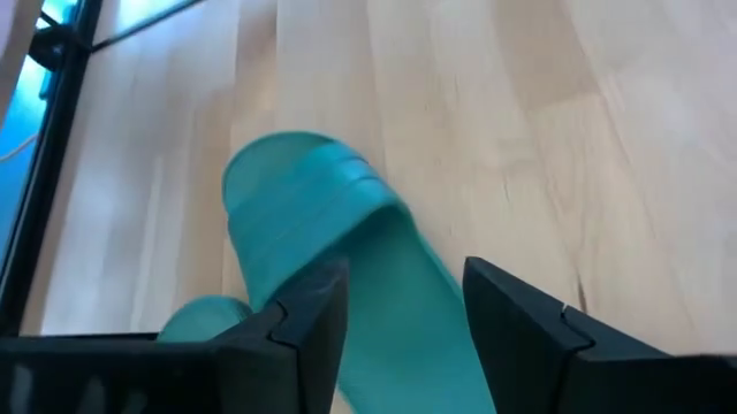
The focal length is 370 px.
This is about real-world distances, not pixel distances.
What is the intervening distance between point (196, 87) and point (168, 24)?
0.14m

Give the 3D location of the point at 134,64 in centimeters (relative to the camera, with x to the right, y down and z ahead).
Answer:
(-28.7, -17.7, 44.6)

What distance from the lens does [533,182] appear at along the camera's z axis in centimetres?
22.5

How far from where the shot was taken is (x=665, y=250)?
188 millimetres

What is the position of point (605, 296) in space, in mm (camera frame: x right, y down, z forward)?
(120, 44, 190)

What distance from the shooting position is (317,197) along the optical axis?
0.21 meters

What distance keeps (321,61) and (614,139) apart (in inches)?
9.33

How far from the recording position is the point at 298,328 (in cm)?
6.5

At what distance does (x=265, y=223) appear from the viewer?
8.51 inches

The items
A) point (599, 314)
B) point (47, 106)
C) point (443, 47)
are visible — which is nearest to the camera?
point (599, 314)

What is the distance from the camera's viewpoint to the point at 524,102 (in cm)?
24.6

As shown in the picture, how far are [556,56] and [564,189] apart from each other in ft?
0.32

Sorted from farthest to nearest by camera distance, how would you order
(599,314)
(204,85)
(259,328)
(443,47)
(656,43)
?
(204,85) → (443,47) → (656,43) → (599,314) → (259,328)

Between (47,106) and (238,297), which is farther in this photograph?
(47,106)

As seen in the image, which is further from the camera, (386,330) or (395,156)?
(395,156)

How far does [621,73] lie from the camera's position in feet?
0.75

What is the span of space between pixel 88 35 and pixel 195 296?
436 millimetres

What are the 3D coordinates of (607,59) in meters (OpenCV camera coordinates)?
(0.150, -0.097, 0.235)

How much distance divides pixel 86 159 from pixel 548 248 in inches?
18.60

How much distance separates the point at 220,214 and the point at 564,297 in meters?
0.26

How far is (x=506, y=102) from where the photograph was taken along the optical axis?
0.822 ft

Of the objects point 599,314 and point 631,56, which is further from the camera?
point 631,56

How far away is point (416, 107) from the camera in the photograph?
27.6 cm
